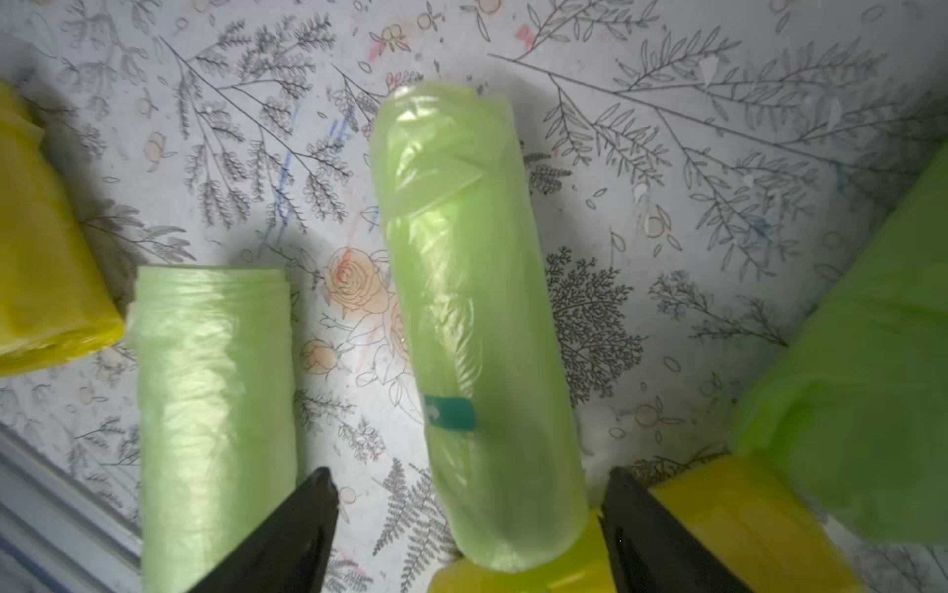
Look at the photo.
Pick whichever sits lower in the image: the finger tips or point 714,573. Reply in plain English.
In the image, point 714,573 appears lower than the finger tips.

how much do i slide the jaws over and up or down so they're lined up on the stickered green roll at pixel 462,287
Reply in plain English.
About 0.003 metres left and 0.045 metres up.

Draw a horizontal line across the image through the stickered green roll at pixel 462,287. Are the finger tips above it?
No.

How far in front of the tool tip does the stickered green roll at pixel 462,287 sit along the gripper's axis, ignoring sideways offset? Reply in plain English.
Roughly 0.028 metres.

